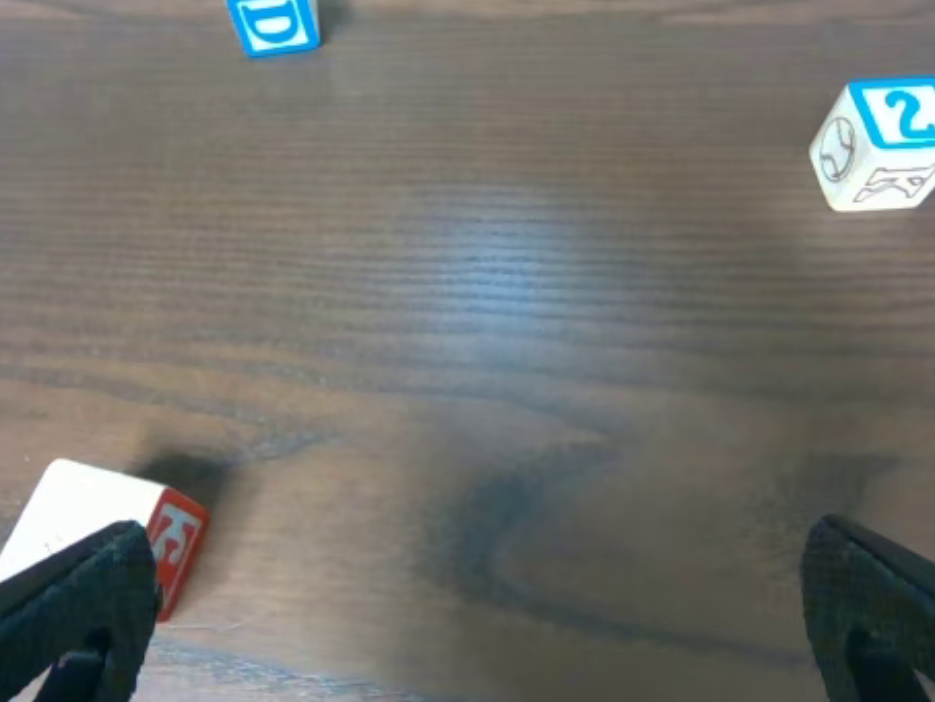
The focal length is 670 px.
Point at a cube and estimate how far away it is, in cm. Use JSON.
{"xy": [890, 145], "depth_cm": 19.9}
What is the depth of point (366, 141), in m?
0.246
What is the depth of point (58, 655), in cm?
7.7
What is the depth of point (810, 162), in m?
0.235
